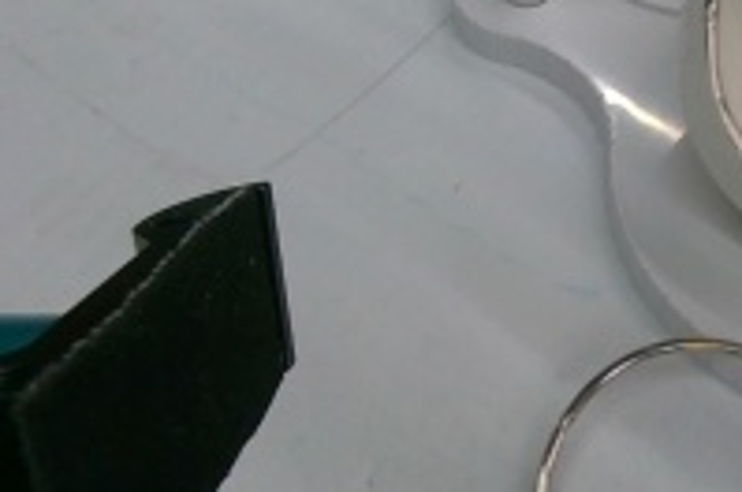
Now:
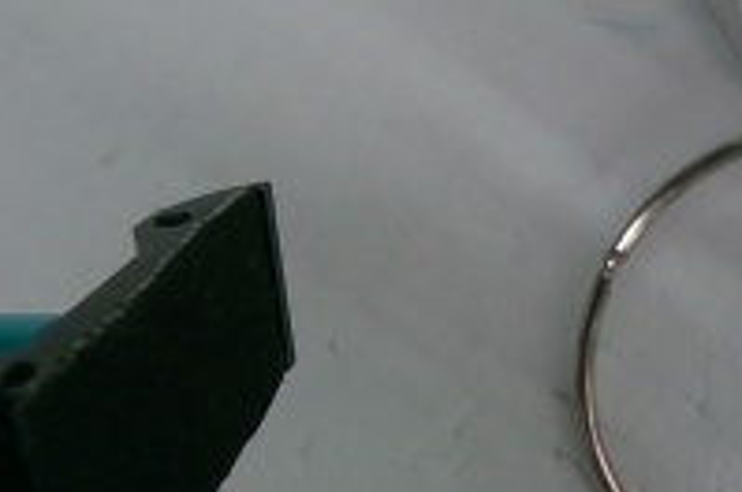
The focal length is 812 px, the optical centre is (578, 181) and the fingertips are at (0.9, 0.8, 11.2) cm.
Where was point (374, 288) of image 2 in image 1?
[403, 443]
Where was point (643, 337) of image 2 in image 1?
[582, 485]
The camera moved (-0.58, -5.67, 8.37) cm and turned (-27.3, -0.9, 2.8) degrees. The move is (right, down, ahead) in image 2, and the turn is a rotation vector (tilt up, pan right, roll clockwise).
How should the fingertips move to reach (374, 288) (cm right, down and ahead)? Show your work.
Match in image 1: (403, 443)
Lens distortion: small
Corrected for the turn = (403, 443) rotated by (27.3, 0.9, -2.8) degrees = (426, 54)
Disparity in y = 54 - 288 = -234 px
Pixels from centre = 54 - 181 = -127 px
Depth = (focal length * move down - pixels from centre * move ahead) / disparity = (812 * (-5.67) - (-127) * 8.37) / (-234) = (-4604.04 - (-1062.99)) / (-234) = -3541.05 / (-234) = 15.1 cm
Right of the camera = (x - centre x) * depth / focal length = (374 - 578) * 15.1 / 812 = -3.8 cm
Down from the camera = (y - centre y) * depth / focal length = (288 - 181) * 15.1 / 812 = 2.0 cm
From the fingertips = (right, down, depth) - fingertips = (-3.8, 2.0, 15.1) - (0.9, 0.8, 11.2) = (-4.7, 1.2, 3.9) cm
Between the fingers? no
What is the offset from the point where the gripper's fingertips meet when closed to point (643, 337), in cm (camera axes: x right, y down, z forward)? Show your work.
Match in image 1: (582, 485)
Lens distortion: small
Corrected for the turn = (582, 485) rotated by (27.3, 0.9, -2.8) degrees = (599, 84)
Disparity in y = 84 - 337 = -253 px
Pixels from centre = 84 - 181 = -97 px
Depth = (focal length * move down - pixels from centre * move ahead) / disparity = (812 * (-5.67) - (-97) * 8.37) / (-253) = (-4604.04 - (-811.89)) / (-253) = -3792.15 / (-253) = 15.0 cm
Right of the camera = (x - centre x) * depth / focal length = (643 - 578) * 15.0 / 812 = 1.2 cm
Down from the camera = (y - centre y) * depth / focal length = (337 - 181) * 15.0 / 812 = 2.9 cm
From the fingertips = (right, down, depth) - fingertips = (1.2, 2.9, 15.0) - (0.9, 0.8, 11.2) = (0.3, 2.1, 3.8) cm
Between the fingers? no
